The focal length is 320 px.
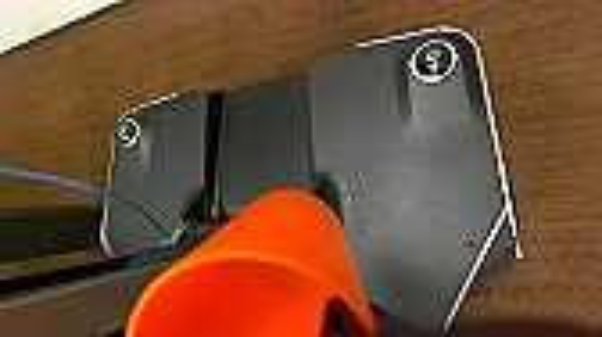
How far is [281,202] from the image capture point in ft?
0.593

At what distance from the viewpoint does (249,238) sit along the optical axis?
0.401 ft

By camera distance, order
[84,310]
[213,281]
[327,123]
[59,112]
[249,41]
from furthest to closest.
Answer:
[59,112]
[249,41]
[327,123]
[84,310]
[213,281]

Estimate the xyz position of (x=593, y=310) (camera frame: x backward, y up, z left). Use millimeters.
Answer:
(-398, -176, -362)

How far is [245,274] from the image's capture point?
0.517 ft

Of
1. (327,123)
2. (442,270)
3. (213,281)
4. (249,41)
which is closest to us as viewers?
(213,281)

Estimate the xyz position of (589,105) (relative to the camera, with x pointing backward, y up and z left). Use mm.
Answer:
(-437, 85, -392)

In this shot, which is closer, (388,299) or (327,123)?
(388,299)

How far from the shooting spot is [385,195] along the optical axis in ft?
1.353

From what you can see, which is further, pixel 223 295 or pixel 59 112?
pixel 59 112

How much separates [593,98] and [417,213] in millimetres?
297

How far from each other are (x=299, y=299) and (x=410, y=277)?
25.3 cm

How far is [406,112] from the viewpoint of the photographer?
1.393 feet

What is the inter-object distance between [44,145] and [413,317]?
119.6 centimetres

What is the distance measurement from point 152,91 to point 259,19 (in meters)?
0.346

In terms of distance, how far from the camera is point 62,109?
3.337 feet

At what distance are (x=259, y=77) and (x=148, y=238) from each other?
41.7cm

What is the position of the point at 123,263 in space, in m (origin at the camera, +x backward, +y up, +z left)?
(-0.262, -0.077, 0.143)

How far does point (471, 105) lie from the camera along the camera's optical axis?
39.5 cm

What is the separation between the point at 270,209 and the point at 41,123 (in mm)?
1235

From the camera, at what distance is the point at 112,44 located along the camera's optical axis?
3.116 ft

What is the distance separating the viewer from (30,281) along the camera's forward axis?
19.6cm

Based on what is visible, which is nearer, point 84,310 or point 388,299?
point 84,310
